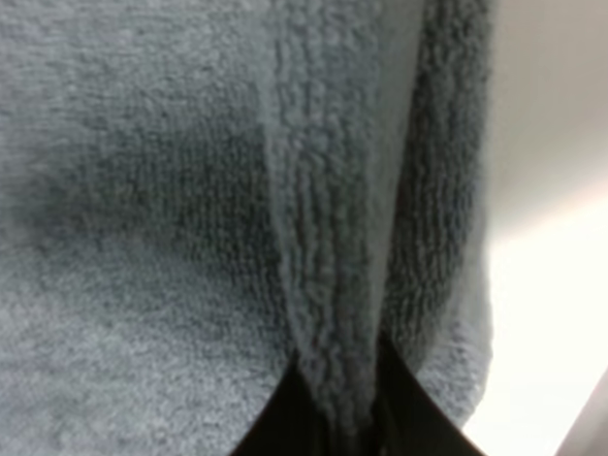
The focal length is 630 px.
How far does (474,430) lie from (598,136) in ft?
0.287

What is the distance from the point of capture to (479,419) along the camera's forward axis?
0.586 feet

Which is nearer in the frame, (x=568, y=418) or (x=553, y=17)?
(x=553, y=17)

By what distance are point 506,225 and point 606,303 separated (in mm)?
40

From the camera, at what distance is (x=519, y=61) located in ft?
0.462

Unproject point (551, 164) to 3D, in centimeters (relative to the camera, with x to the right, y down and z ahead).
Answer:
(6.0, -1.5, 15.2)

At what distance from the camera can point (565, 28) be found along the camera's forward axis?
0.459 ft

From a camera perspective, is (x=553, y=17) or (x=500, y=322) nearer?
(x=553, y=17)

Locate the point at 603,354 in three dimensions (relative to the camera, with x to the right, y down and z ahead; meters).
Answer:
(0.084, 0.035, 0.177)

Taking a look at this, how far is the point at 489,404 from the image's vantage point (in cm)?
17.7

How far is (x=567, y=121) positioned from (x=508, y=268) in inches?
1.55

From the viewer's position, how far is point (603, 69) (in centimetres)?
14.5

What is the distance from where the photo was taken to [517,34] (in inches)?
5.45

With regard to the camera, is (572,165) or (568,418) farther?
(568,418)

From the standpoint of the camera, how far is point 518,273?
0.163 metres

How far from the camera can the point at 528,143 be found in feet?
0.490

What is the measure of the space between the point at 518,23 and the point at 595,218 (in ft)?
0.180
